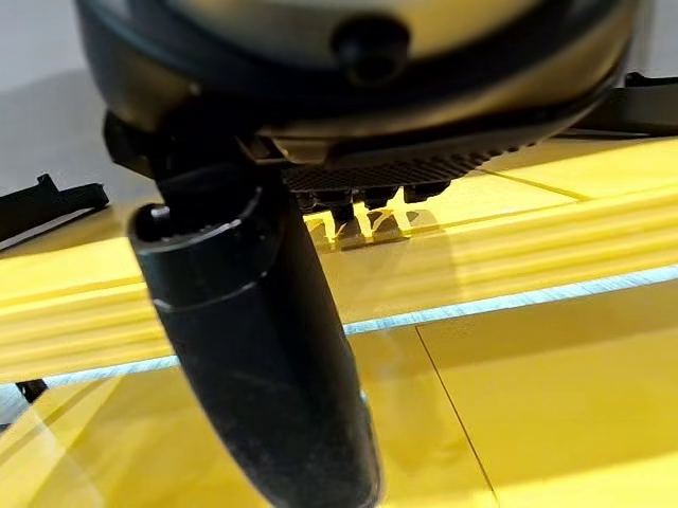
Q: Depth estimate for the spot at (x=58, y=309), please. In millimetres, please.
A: about 165 mm
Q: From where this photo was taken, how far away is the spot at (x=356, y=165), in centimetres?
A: about 7.0 cm
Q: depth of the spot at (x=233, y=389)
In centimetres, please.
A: about 6.2 cm
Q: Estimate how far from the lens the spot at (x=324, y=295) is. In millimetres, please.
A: about 69 mm
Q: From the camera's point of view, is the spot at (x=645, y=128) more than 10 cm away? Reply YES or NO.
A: YES
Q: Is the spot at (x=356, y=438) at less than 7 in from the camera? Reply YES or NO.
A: YES
